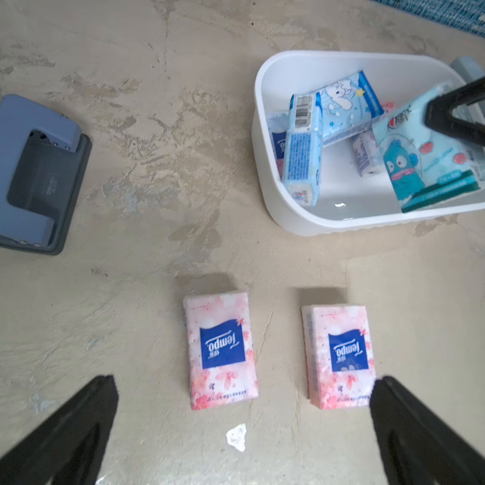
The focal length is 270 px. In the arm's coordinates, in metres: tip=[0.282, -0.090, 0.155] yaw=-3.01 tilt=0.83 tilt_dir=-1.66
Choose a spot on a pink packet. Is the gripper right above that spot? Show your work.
Pink packet: at (222, 367)
Spot straight below the gripper: (212, 362)
Offset right in the picture ~ 0.008 m
Offset up in the picture ~ -0.004 m
Picture right, in the arm's axes = (cos(yaw), sin(yaw)) = (cos(-3.01), sin(-3.01)) = (-0.991, -0.131)
Picture up, in the arm's axes = (-sin(yaw), cos(yaw)) = (0.131, -0.991)
Move = offset right * picture right + offset up * picture up = 0.008 * (-0.991, -0.131) + (-0.004) * (0.131, -0.991) = (-0.008, 0.003) m
Goal = tip + move = (0.282, -0.090) + (-0.008, 0.003) = (0.274, -0.087) m
Distance to move = sqrt((-0.008)**2 + 0.003**2) = 0.009 m
Lined up (within 0.02 m)? 0.009 < 0.02, so yes
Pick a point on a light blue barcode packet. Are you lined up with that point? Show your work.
Light blue barcode packet: at (300, 179)
Spot straight below the gripper: (212, 362)
Offset right in the picture ~ 0.057 m
Offset up in the picture ~ 0.120 m
Picture right, in the arm's axes = (cos(yaw), sin(yaw)) = (cos(-3.01), sin(-3.01)) = (-0.991, -0.131)
Picture up, in the arm's axes = (-sin(yaw), cos(yaw)) = (0.131, -0.991)
Move = offset right * picture right + offset up * picture up = 0.057 * (-0.991, -0.131) + 0.120 * (0.131, -0.991) = (-0.041, -0.126) m
Goal = tip + move = (0.282, -0.090) + (-0.041, -0.126) = (0.241, -0.216) m
Distance to move = sqrt((-0.041)**2 + (-0.126)**2) = 0.133 m
Lined up (within 0.02 m)? 0.133 >= 0.02, so no
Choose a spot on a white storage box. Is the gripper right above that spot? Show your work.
White storage box: at (357, 203)
Spot straight below the gripper: (212, 362)
Offset right in the picture ~ 0.153 m
Offset up in the picture ~ 0.141 m
Picture right, in the arm's axes = (cos(yaw), sin(yaw)) = (cos(-3.01), sin(-3.01)) = (-0.991, -0.131)
Picture up, in the arm's axes = (-sin(yaw), cos(yaw)) = (0.131, -0.991)
Move = offset right * picture right + offset up * picture up = 0.153 * (-0.991, -0.131) + 0.141 * (0.131, -0.991) = (-0.133, -0.160) m
Goal = tip + move = (0.282, -0.090) + (-0.133, -0.160) = (0.149, -0.250) m
Distance to move = sqrt((-0.133)**2 + (-0.160)**2) = 0.208 m
Lined up (within 0.02 m)? 0.208 >= 0.02, so no
